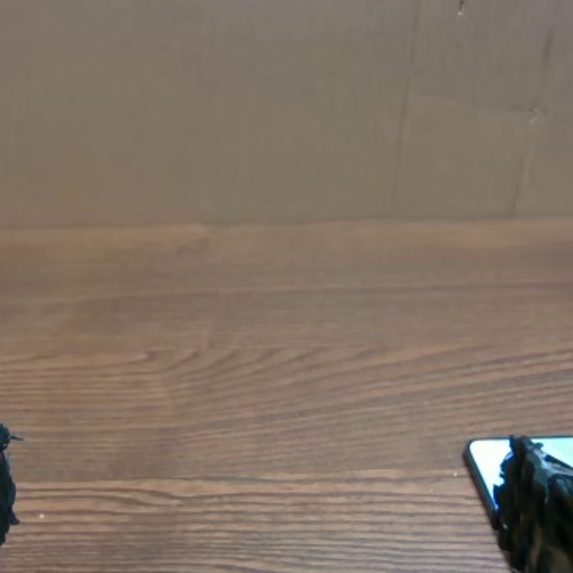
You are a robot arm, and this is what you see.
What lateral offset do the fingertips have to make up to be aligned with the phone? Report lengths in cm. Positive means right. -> +18.2
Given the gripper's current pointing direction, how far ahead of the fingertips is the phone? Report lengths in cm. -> 16.0
